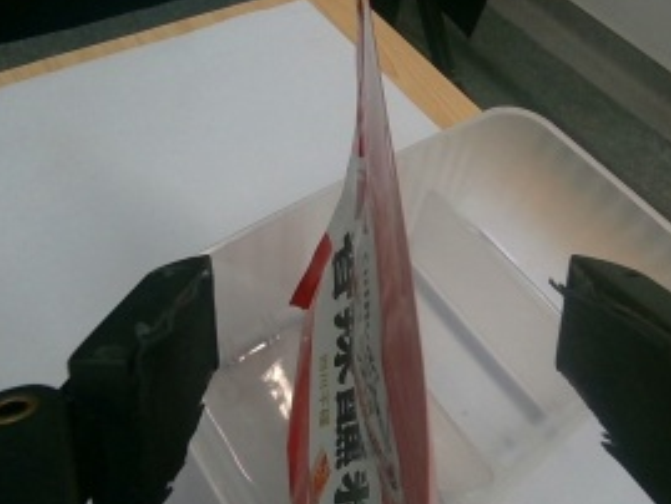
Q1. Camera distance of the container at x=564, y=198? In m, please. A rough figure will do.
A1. About 0.30 metres

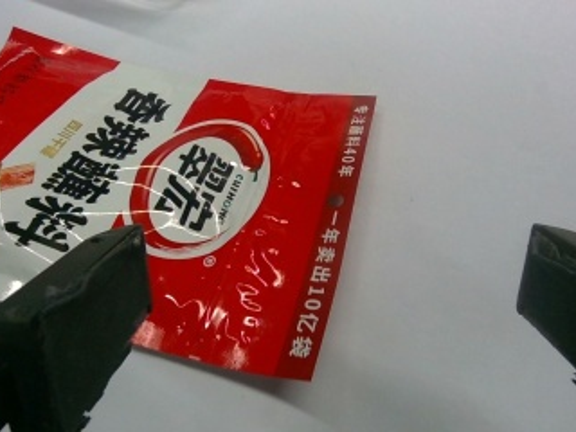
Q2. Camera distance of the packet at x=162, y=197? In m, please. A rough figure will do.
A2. About 0.18 metres

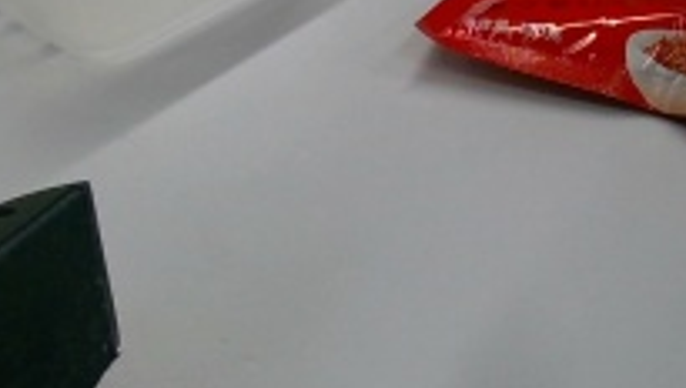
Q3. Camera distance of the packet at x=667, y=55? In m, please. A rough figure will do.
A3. About 0.25 metres

